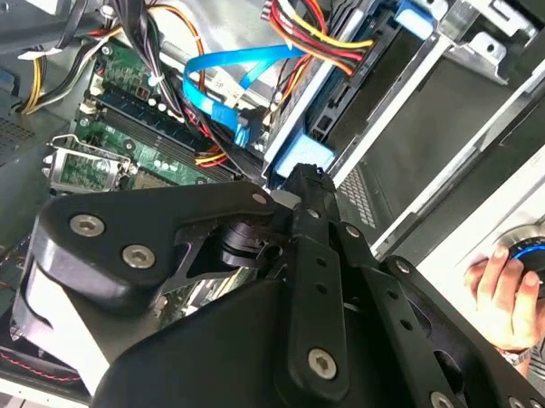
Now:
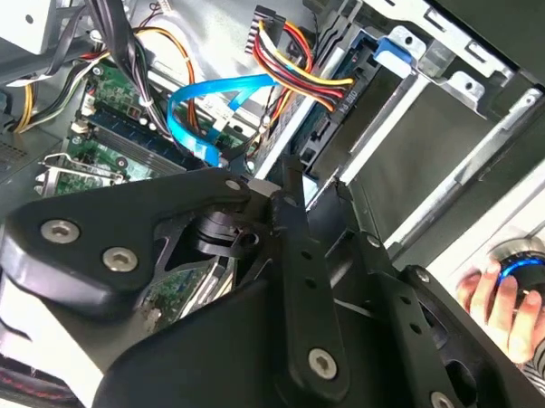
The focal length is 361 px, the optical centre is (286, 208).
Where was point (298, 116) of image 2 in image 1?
[313, 86]
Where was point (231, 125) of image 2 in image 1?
[240, 107]
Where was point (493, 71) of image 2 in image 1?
[517, 30]
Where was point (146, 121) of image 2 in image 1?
[155, 102]
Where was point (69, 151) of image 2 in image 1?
[76, 133]
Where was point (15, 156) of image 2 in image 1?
[23, 137]
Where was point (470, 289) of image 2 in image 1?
[477, 275]
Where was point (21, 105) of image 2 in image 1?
[29, 85]
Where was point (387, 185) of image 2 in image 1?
[399, 165]
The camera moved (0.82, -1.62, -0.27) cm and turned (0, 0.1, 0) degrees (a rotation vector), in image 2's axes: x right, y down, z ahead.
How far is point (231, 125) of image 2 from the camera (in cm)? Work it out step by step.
In image 1: (240, 107)
Lens distortion: small
Corrected for the turn = (240, 107) rotated by (0, -0.1, 0) degrees = (239, 107)
Parallax in y = 107 - 125 = -18 px
Pixels from centre = 107 - 208 = -101 px
Depth = (focal length * move down - pixels from centre * move ahead) / parallax = (361 * (-1.62) - (-101) * (-0.27)) / (-18) = (-584.82 - 27.27) / (-18) = -612.09 / (-18) = 34.0 cm
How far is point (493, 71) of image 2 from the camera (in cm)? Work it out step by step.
In image 1: (517, 30)
Lens distortion: small
Corrected for the turn = (517, 30) rotated by (0, -0.1, 0) degrees = (516, 30)
Parallax in y = 30 - 71 = -41 px
Pixels from centre = 30 - 208 = -178 px
Depth = (focal length * move down - pixels from centre * move ahead) / parallax = (361 * (-1.62) - (-178) * (-0.27)) / (-41) = (-584.82 - 48.06) / (-41) = -632.88 / (-41) = 15.4 cm
